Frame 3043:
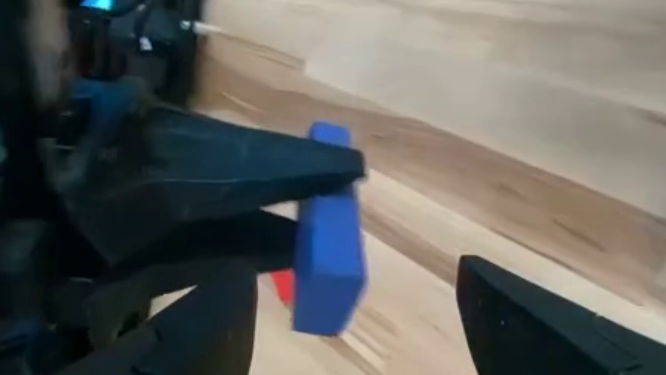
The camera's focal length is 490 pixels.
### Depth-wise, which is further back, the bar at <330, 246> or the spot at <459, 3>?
The spot at <459, 3>.

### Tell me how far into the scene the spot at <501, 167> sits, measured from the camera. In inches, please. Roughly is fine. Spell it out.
Eleven inches.

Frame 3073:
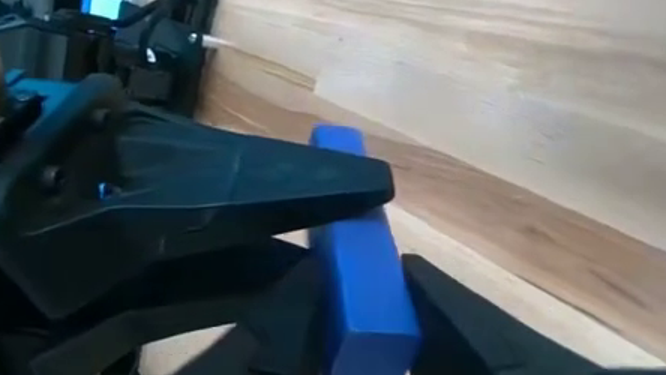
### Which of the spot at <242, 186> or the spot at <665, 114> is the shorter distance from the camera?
The spot at <242, 186>.

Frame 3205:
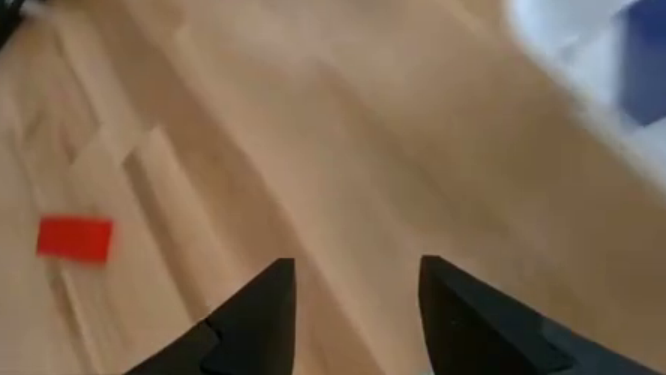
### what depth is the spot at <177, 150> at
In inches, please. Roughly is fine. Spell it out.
Twelve inches.

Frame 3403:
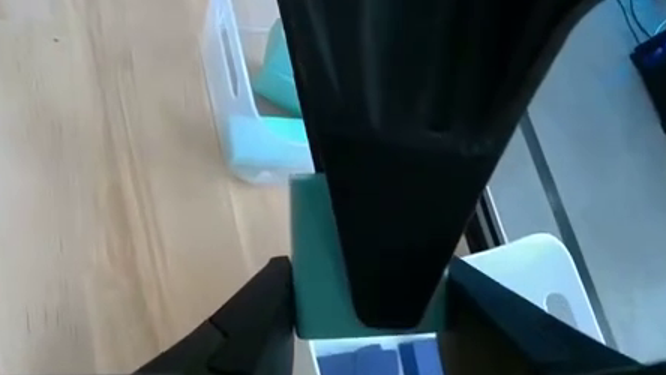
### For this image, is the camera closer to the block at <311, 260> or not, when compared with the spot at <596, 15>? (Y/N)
Y.

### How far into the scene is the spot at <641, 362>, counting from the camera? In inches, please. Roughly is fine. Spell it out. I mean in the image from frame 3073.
Nine inches.

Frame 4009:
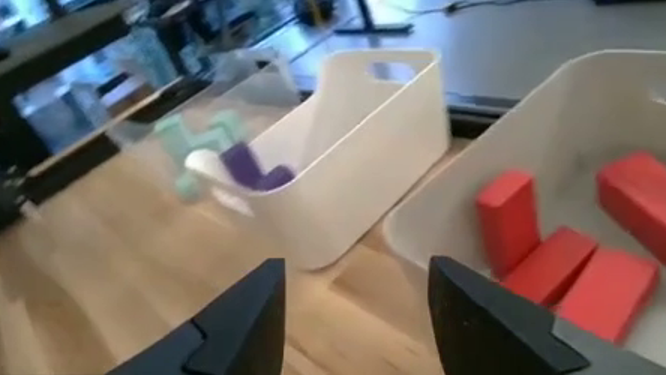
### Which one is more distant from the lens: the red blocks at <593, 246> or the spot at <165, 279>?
The spot at <165, 279>.

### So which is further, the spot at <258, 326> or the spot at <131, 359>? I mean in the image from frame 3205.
The spot at <131, 359>.

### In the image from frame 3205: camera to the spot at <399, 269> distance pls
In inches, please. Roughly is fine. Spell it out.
Nine inches.

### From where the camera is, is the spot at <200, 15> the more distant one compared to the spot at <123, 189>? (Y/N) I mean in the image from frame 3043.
Y.

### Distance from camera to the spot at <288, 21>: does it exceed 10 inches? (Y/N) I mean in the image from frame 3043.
Y.

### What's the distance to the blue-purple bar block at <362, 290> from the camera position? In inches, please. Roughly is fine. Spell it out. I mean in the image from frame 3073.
Four inches.

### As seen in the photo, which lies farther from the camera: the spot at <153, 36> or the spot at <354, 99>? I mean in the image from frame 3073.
The spot at <153, 36>.

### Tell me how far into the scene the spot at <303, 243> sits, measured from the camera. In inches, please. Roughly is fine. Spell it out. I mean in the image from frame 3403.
Four inches.

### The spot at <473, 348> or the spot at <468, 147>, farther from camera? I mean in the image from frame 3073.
The spot at <468, 147>.

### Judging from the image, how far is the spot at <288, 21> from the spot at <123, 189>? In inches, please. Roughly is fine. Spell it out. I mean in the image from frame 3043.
Thirteen inches.

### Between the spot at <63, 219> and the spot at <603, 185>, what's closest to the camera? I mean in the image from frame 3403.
The spot at <63, 219>.

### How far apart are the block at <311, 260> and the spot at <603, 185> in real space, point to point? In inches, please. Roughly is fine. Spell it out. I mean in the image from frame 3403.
Ninety inches.

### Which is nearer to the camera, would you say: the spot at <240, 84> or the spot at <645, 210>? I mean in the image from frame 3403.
The spot at <240, 84>.

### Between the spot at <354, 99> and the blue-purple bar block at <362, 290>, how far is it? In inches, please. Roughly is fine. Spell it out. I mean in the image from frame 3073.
Ten inches.

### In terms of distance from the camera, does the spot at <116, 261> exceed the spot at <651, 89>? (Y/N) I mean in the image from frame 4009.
Y.

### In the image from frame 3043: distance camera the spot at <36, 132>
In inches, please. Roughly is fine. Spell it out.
Five inches.

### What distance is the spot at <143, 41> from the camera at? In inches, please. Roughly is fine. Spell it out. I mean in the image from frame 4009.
One hundred twenty-nine inches.

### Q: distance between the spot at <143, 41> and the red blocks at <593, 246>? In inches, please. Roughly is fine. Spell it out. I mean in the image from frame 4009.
One hundred thirty-seven inches.

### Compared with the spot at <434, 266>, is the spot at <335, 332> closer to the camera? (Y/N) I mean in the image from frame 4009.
N.

